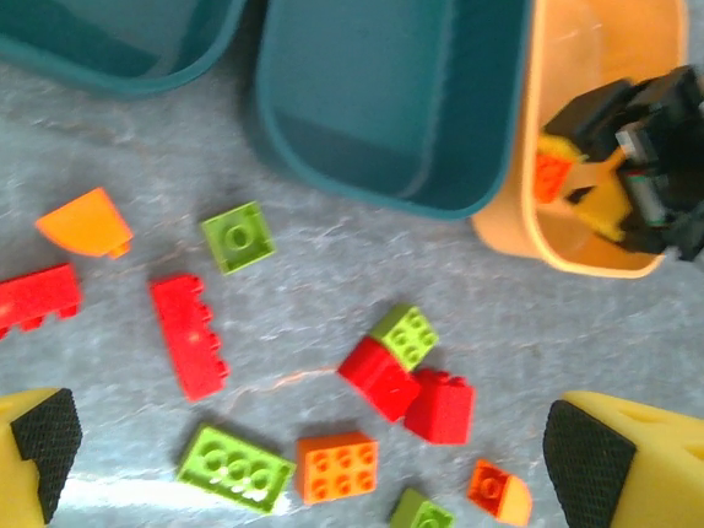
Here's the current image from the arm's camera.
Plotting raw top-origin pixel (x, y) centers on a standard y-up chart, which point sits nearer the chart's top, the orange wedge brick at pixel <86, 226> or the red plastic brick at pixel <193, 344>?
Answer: the red plastic brick
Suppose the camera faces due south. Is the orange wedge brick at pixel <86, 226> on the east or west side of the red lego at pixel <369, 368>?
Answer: east
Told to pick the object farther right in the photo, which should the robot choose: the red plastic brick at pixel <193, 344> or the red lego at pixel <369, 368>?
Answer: the red lego
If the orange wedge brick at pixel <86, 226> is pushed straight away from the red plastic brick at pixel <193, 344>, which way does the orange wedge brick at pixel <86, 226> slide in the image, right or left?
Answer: left
